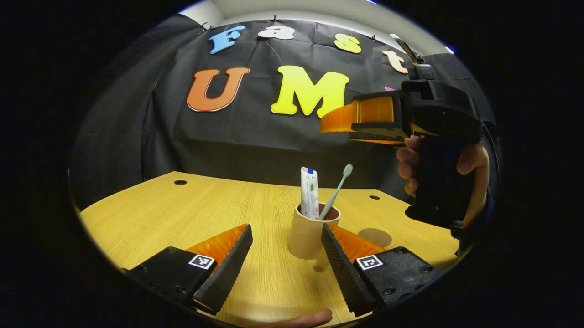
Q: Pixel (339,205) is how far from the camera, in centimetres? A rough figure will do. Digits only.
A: 45
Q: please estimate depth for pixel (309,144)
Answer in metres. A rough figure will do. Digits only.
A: 0.58
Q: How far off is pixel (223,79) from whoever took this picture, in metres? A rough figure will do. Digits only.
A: 0.49
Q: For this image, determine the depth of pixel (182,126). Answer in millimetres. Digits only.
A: 497
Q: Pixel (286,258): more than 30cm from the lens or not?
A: no
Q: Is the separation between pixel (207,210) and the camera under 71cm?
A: yes
